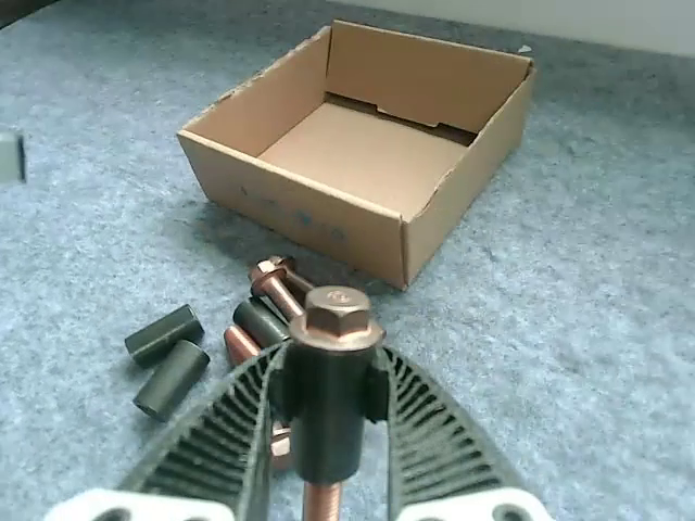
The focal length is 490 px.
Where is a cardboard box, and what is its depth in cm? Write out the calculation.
Pixel: (361, 145)
Endpoints: (251, 79), (485, 183)
Size in the image = √((485 - 251)² + (183 - 79)²) = 256 px
Real size ≈ 16.1 cm
Depth = focal length · real size / size in the image = 490 · 16.1 / 256 = 30.8 cm
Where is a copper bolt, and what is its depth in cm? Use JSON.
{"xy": [321, 498], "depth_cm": 11.9}
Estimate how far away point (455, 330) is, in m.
0.236
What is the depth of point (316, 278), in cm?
26.6
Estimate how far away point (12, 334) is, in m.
0.263
